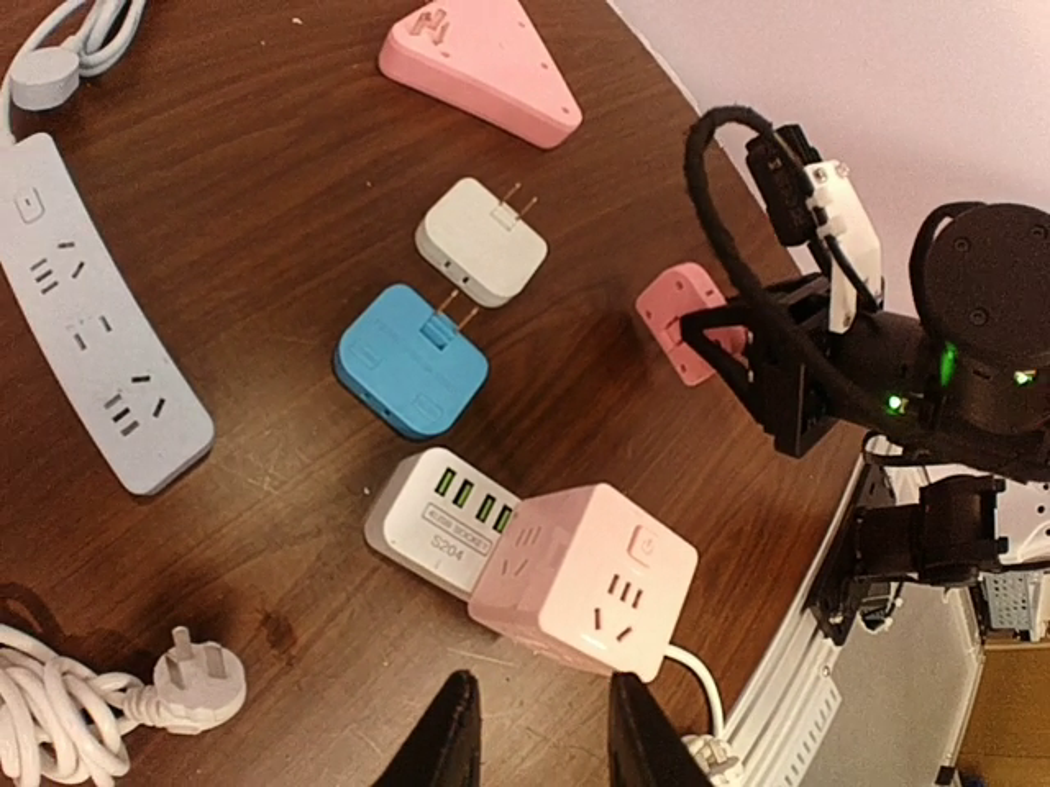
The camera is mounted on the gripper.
Query: If the photo were a map with north at the top, would the blue square adapter at <406, 361> be south of the pink socket block at <584, 581>?
Result: No.
Query: If the image were cropped to keep only x < width / 2, would the white usb strip at <148, 422> be cut out?
Result: No.
Query: To check whether a tray fits between them, you run a ruler from the white usb strip at <148, 422> toward the blue square adapter at <406, 361>. Which way in the picture does it point, left or right?
Result: Right.
Query: To keep a tool well away from the pink socket block at <584, 581>, on which side of the blue square adapter at <406, 361> should it wait, right or left in the image?
Result: Left.
